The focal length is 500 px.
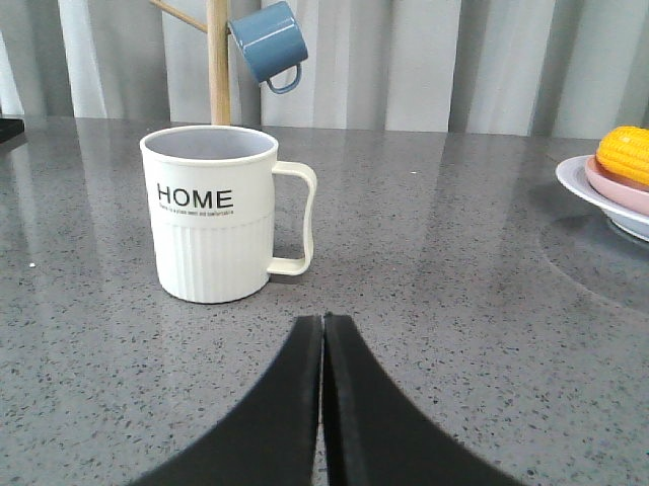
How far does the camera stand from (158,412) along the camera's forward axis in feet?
0.79

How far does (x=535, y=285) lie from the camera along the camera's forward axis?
0.36 m

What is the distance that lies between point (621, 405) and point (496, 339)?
7.0 centimetres

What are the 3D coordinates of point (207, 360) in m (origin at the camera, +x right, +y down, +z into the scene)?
(-0.062, 0.071, 0.275)

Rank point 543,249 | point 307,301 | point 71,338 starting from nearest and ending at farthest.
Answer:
1. point 71,338
2. point 307,301
3. point 543,249

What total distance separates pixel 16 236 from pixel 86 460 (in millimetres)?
240

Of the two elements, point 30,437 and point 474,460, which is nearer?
point 474,460

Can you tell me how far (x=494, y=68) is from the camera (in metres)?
0.72

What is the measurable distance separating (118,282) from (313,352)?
28.1 centimetres

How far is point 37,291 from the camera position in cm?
32.6

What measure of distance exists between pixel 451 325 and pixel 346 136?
0.44 metres

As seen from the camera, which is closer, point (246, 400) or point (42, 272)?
point (246, 400)

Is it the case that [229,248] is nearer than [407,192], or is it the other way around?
[229,248]

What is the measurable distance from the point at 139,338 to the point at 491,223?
1.048 feet

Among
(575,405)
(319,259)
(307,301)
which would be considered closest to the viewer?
(575,405)

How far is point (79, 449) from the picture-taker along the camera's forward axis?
0.725 feet

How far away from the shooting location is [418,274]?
1.213ft

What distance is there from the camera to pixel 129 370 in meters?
0.27

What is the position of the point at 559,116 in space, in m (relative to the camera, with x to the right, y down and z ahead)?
(0.369, -0.177, 0.780)

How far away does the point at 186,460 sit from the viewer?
61 millimetres

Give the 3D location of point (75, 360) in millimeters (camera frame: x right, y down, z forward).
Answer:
(-131, 70, 270)

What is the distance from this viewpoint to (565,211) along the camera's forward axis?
0.50m

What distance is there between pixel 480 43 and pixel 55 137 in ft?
1.92
